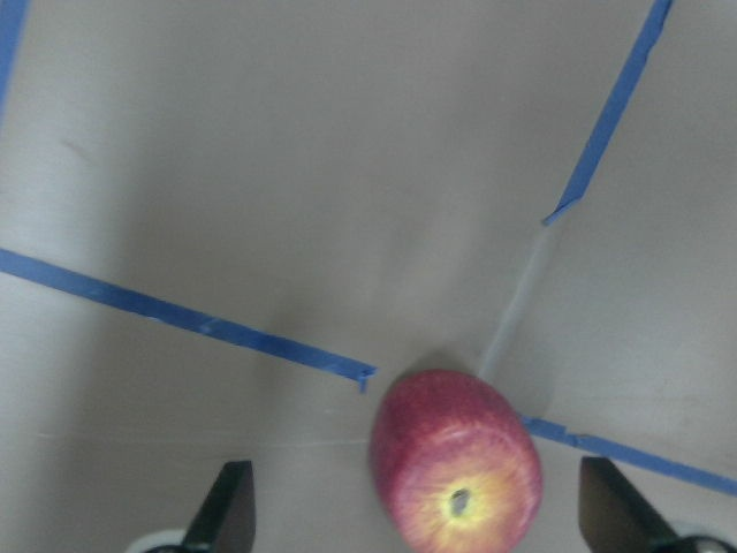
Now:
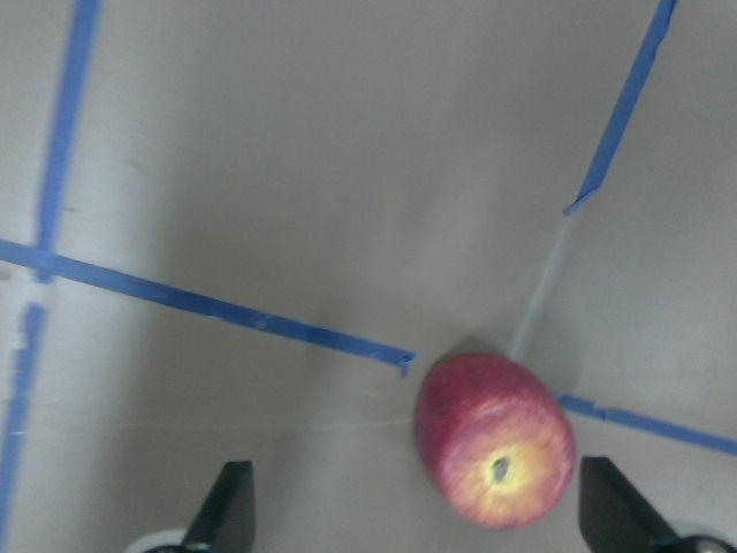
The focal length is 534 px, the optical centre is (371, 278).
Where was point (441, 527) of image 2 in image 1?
out of view
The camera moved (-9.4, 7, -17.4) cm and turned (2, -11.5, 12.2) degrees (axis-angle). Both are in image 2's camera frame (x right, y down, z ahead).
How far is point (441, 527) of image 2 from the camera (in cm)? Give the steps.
Same point in image 1: out of view, so can't triangulate
Estimated depth ≈ 31.7 cm
